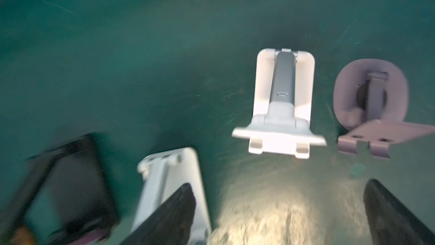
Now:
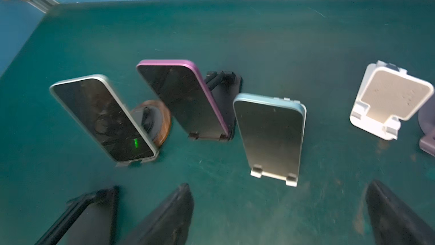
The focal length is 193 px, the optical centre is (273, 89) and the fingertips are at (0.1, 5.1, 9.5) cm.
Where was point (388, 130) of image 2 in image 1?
[298, 150]
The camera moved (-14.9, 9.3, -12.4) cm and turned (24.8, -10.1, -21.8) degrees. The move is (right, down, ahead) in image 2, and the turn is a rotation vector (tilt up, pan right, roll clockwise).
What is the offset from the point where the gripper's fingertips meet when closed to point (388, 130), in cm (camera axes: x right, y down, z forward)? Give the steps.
Same point in image 1: (298, 150)
Lens distortion: small
Corrected for the turn = (298, 150) rotated by (-24.8, 10.1, 21.8) degrees = (294, 283)
Disparity in y = 283 - 130 = 153 px
Pixels from centre = 283 - 89 = 194 px
Depth = (focal length * move down - pixels from centre * move ahead) / disparity = (193 * 9.3 - 194 * (-12.4)) / 153 = (1794.9 - (-2405.6)) / 153 = 4200.5 / 153 = 27.5 cm
Right of the camera ~ 16.3 cm
Down from the camera ~ 5.5 cm
From the fingertips = (right, down, depth) - fingertips = (16.3, 5.5, 27.5) - (0.1, 5.1, 9.5) = (16.2, 0.4, 18.0) cm
Is that point where the fingertips would close? no
